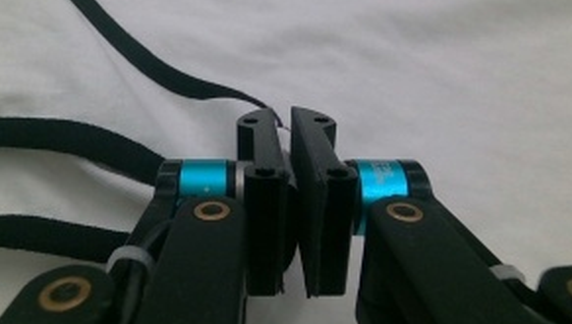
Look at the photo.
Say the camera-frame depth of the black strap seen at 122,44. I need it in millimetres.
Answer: 151mm
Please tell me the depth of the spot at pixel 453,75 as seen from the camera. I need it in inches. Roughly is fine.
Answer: 6in
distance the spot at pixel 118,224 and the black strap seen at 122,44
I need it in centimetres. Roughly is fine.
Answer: 8cm
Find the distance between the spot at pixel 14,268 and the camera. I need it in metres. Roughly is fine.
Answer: 0.10m
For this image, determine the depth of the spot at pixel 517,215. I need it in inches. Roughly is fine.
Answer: 5in
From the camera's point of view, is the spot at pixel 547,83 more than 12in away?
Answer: no
